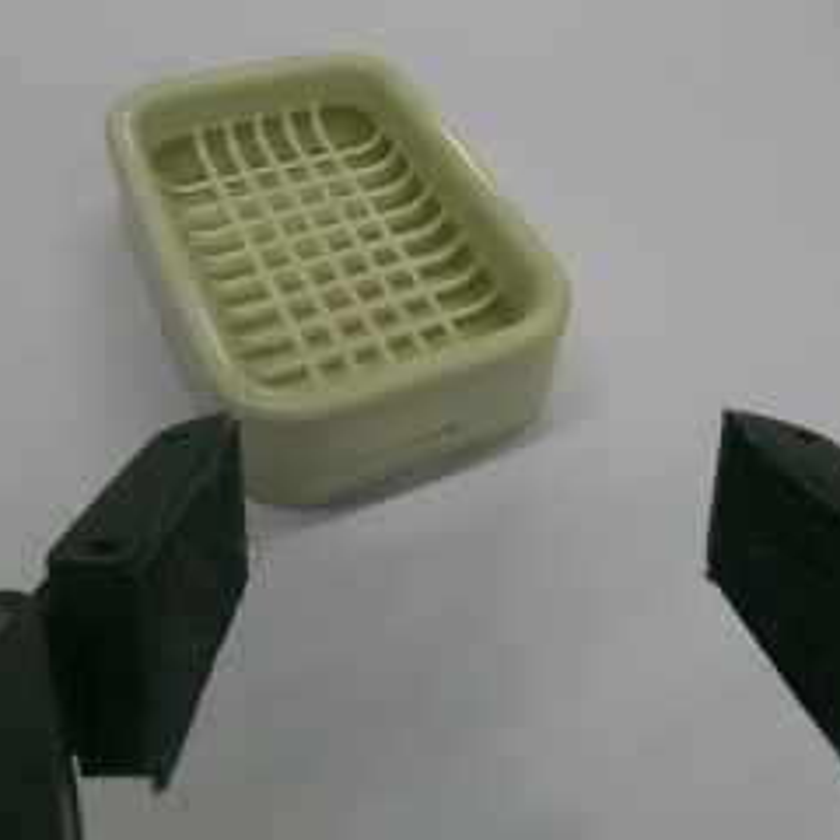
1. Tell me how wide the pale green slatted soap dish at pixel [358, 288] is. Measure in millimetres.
85
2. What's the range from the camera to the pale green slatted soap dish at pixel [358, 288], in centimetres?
18.9
